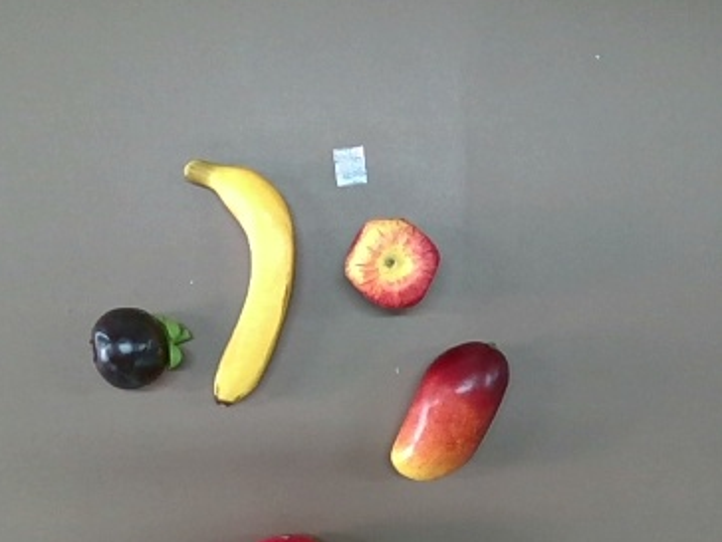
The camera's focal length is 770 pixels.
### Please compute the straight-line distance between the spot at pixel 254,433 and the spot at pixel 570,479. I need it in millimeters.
Just about 265 mm.

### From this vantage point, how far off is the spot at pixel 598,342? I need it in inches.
Around 24.7 in.

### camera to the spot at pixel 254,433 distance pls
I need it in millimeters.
About 623 mm from the camera.

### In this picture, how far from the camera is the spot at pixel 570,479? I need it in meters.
It's roughly 0.627 m from the lens.

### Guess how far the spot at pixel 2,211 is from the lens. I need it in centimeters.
Approximately 61.8 cm.

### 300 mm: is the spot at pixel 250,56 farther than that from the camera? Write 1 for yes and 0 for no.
1

